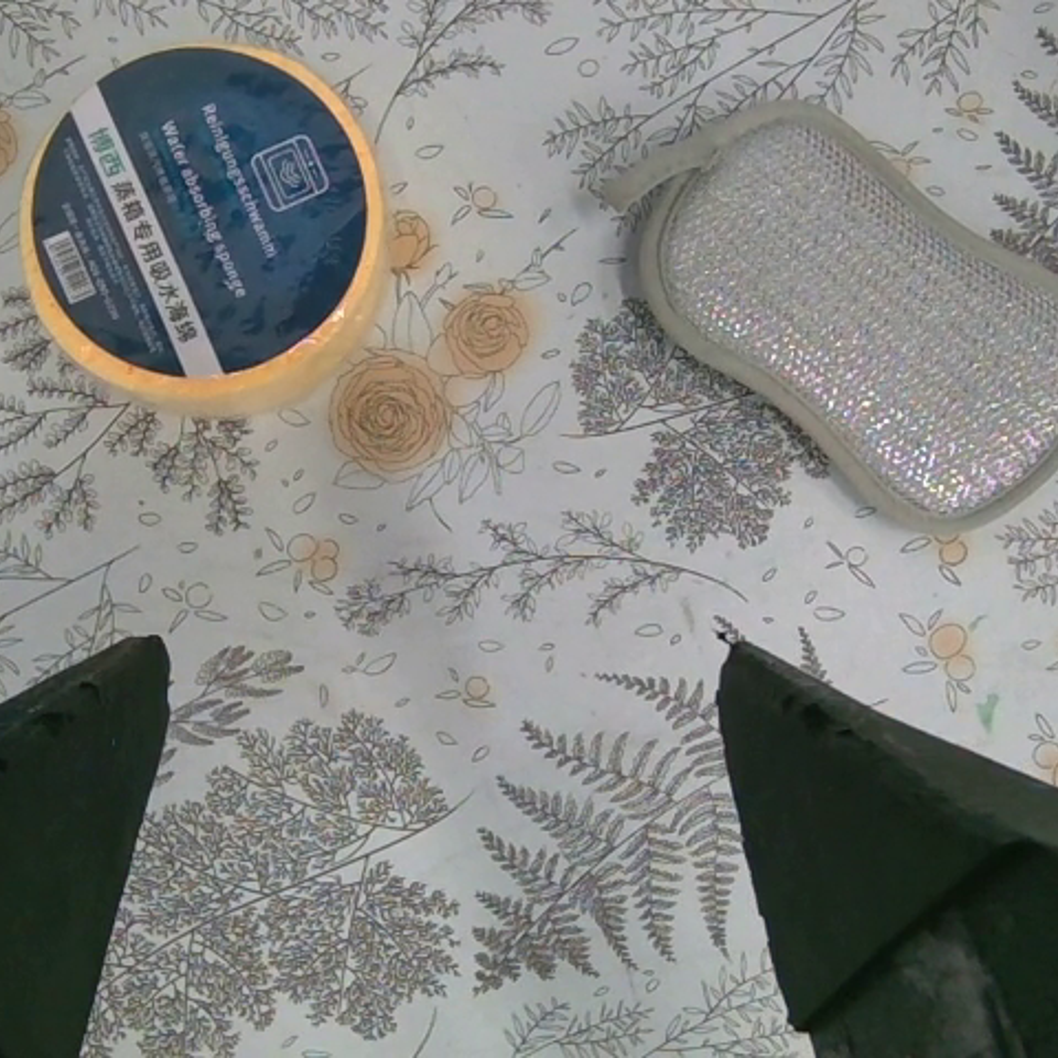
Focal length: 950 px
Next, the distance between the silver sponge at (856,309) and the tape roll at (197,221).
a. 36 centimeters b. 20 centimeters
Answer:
b
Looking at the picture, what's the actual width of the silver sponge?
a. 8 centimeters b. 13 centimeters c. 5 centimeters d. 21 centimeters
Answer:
a
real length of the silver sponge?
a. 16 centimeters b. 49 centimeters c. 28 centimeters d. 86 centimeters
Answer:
a
